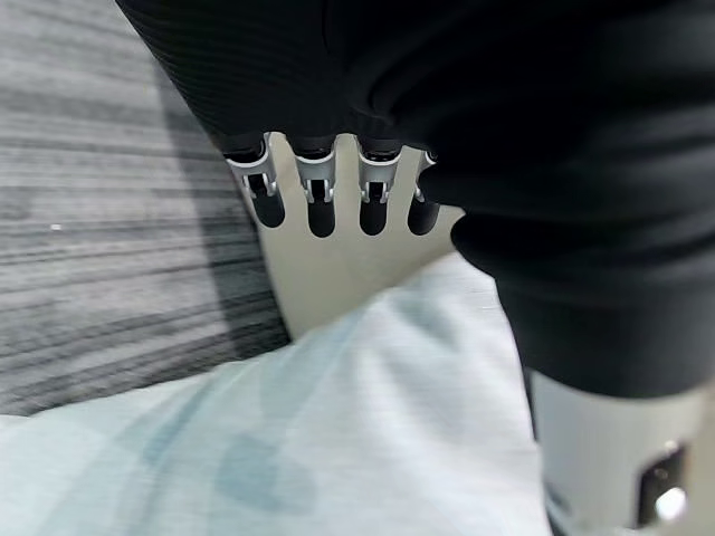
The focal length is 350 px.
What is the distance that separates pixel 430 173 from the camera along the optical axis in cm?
7.2

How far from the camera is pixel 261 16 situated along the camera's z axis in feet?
0.20

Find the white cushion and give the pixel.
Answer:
[335, 447]

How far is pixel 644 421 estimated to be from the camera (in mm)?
67

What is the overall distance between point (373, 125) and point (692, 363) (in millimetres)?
84

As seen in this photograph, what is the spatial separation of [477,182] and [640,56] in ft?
0.08

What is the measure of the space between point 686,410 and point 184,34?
0.12 m

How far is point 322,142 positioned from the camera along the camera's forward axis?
0.477 ft

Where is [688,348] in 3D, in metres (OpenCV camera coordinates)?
(0.057, 0.011, 0.061)

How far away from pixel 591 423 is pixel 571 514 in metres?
0.03

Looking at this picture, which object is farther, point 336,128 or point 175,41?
point 336,128

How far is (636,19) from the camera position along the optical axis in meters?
0.04

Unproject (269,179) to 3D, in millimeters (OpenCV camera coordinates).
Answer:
(-42, -48, 154)

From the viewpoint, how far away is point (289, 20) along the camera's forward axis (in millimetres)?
61

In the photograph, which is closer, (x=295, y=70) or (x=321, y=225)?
(x=295, y=70)

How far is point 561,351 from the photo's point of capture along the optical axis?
69mm

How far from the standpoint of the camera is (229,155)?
13.3 centimetres
